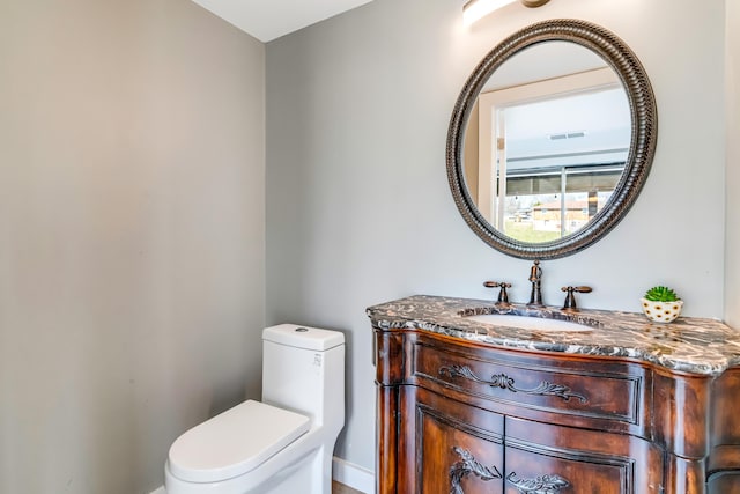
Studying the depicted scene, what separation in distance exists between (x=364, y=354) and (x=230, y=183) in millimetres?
1185

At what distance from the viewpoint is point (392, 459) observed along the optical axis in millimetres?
1216

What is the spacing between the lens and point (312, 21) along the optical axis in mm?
1980

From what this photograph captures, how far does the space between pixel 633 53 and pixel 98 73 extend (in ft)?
6.57

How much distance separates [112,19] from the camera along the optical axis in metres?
1.51

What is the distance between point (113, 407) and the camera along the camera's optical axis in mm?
1505

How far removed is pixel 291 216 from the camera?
2115mm

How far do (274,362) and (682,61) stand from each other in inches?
78.4

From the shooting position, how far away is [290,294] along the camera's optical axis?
2127 mm

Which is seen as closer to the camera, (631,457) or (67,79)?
(631,457)

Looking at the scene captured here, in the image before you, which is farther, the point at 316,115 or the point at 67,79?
the point at 316,115

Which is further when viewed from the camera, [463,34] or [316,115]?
[316,115]

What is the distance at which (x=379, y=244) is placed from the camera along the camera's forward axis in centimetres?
180

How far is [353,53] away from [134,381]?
6.07 feet

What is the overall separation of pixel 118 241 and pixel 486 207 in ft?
5.06

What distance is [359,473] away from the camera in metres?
1.84

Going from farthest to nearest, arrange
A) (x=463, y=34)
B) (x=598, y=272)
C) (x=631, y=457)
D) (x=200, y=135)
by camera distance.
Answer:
(x=200, y=135) → (x=463, y=34) → (x=598, y=272) → (x=631, y=457)

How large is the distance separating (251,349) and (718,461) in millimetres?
2002

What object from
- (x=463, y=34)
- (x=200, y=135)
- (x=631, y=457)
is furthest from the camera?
(x=200, y=135)

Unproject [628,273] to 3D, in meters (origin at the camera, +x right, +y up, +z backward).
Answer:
(0.90, -0.09, -1.27)

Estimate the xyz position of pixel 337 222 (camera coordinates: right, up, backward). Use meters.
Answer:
(-0.18, 0.13, -1.93)

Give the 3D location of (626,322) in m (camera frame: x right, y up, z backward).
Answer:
(0.79, -0.23, -1.13)

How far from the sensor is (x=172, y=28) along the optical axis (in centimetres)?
173
